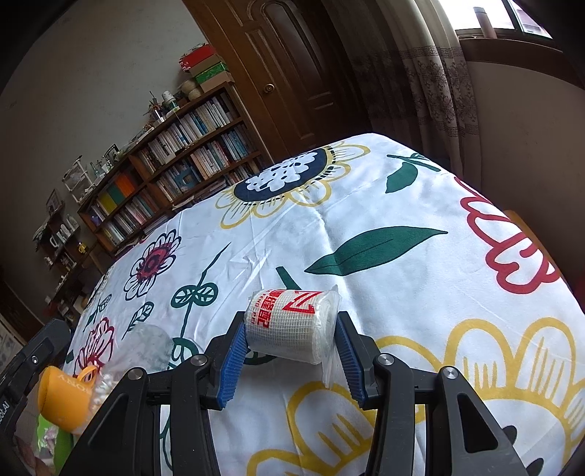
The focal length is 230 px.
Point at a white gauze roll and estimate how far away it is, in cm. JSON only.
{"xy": [291, 324], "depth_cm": 9.8}
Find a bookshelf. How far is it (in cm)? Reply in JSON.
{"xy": [210, 146], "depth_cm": 127.0}
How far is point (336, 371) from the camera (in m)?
0.113
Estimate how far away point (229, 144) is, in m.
1.286
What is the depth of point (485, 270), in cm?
10.9
